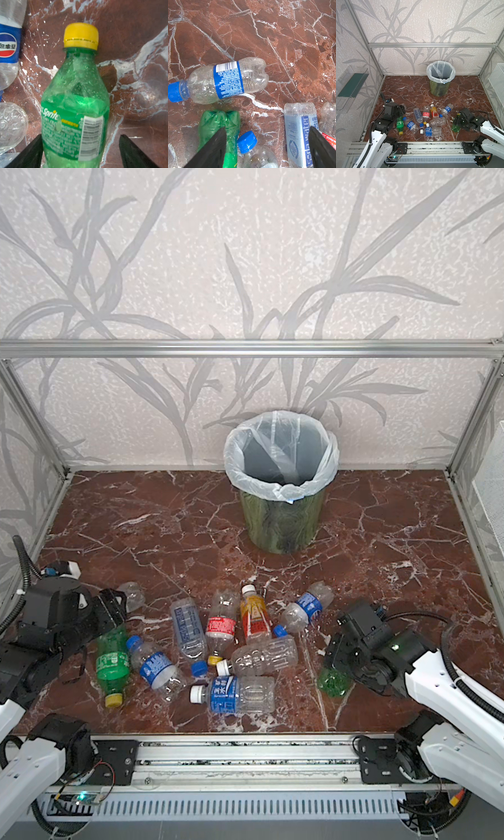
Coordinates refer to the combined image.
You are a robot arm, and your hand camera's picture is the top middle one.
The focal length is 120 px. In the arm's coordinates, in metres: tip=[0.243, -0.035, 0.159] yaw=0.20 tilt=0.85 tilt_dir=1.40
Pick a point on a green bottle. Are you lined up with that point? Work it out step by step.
Green bottle: pixel (216, 122)
Spot straight below the gripper: (240, 121)
Gap right in the picture: about -0.036 m
Gap up in the picture: about 0.002 m
Picture right, in the arm's axes = (cos(yaw), sin(yaw)) = (cos(0.20), sin(0.20)) = (0.980, 0.199)
Picture up, in the arm's axes = (-sin(yaw), cos(yaw)) = (-0.199, 0.980)
Move = gap right * picture right + gap up * picture up = -0.036 * (0.980, 0.199) + 0.002 * (-0.199, 0.980) = (-0.036, -0.005) m
New position = tip + move = (0.243, -0.035) + (-0.036, -0.005) = (0.207, -0.040) m
Length of the move = sqrt((-0.036)^2 + (-0.005)^2) = 0.036 m
Lined up (within 0.02 m)? 0.036 >= 0.02, so no
